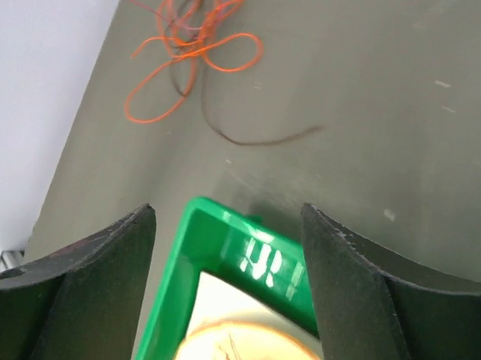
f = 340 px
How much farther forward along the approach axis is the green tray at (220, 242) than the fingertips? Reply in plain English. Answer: 0.076 m along the approach axis.
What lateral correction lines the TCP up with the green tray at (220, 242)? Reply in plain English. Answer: Should be 0.012 m left.
